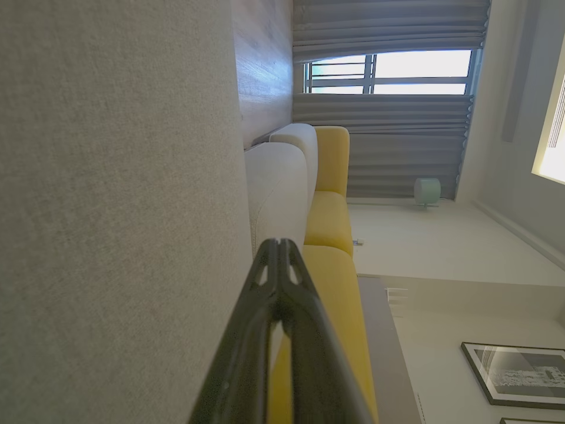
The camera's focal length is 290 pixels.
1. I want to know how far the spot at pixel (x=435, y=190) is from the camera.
3.224 m
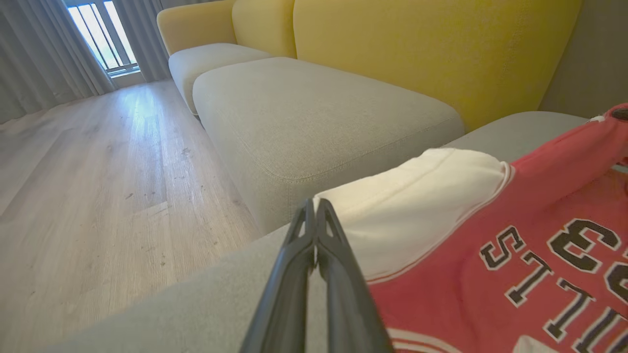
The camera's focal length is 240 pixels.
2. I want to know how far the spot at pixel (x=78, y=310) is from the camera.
0.626 m
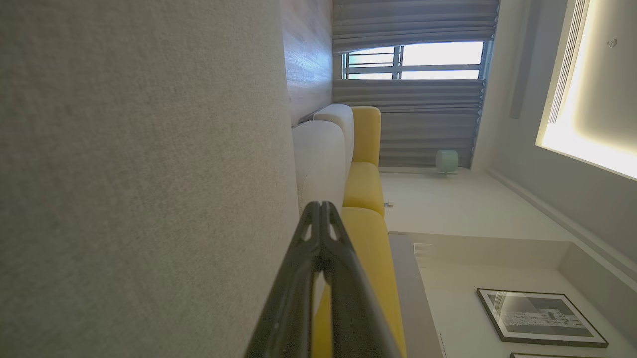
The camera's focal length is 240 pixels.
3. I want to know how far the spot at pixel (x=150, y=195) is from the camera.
0.122 m
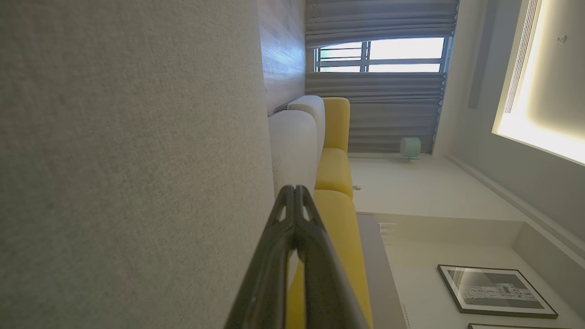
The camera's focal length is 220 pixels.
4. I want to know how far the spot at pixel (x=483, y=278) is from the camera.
1.591 m
